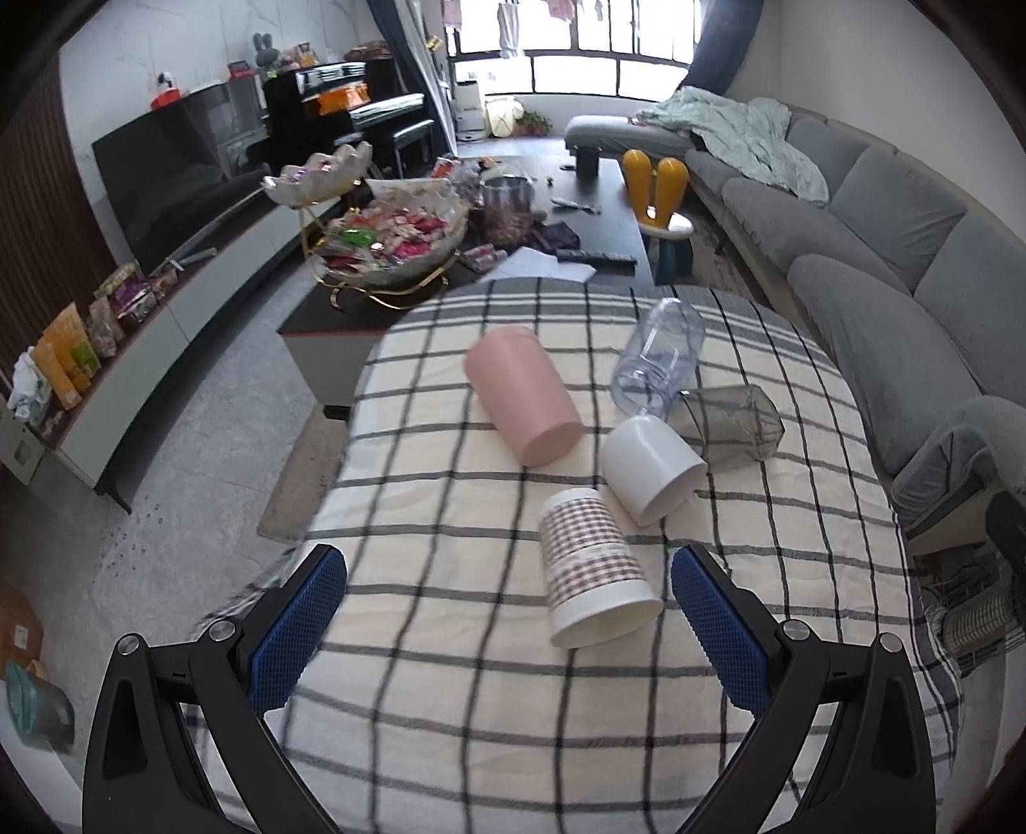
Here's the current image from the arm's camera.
Estimate the pink cup at 507,366's real width, not how big it looks in the image.
Answer:
~6.5 cm
How far is it from the white cup at 646,461 over to the houndstooth paper cup at 600,592?
Answer:
~10.2 cm
Depth reading at the pink cup at 507,366?
Answer:
~31.7 cm
What is the true length of the pink cup at 507,366, not its size in pixels?
Answer:
~12.2 cm
distance camera the houndstooth paper cup at 600,592
Answer:
~20.2 cm
How far is the white cup at 646,461 from me, looking through this camera?
Answer:
~26.3 cm
